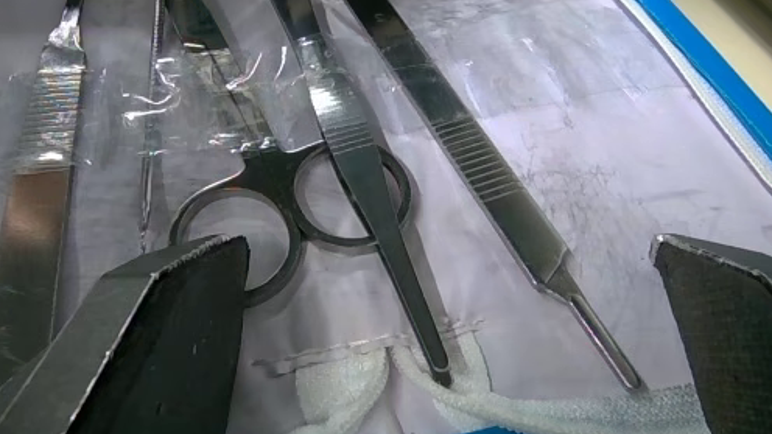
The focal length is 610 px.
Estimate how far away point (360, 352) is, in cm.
10.2
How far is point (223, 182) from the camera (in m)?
0.12
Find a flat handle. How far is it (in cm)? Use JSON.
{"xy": [35, 173], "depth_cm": 11.9}
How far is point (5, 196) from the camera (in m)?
0.12
